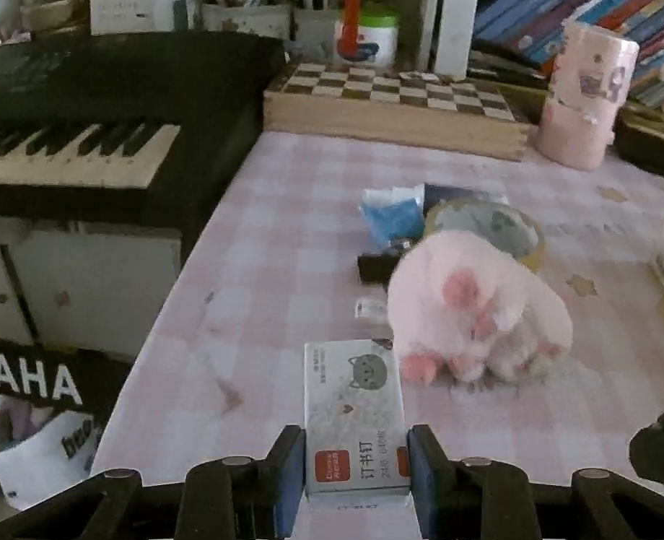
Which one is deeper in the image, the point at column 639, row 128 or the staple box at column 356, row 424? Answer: the point at column 639, row 128
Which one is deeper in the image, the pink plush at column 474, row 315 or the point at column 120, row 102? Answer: the point at column 120, row 102
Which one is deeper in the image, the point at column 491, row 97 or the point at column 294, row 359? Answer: the point at column 491, row 97
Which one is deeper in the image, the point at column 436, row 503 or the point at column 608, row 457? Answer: the point at column 608, row 457
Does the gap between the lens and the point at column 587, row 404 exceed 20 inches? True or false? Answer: false
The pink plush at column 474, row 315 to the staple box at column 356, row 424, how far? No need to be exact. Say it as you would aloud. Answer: five inches
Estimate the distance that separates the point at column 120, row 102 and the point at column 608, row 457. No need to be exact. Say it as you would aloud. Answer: twenty-two inches
